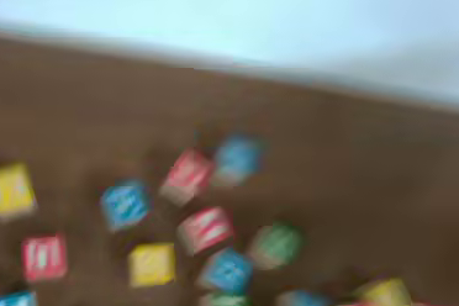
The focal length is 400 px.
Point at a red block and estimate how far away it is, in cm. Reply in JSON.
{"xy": [43, 249], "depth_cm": 32.8}
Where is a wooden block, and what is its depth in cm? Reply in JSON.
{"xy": [9, 185], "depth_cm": 33.1}
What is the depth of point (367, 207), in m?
0.46
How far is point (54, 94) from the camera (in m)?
0.39
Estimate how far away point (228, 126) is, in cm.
43.3
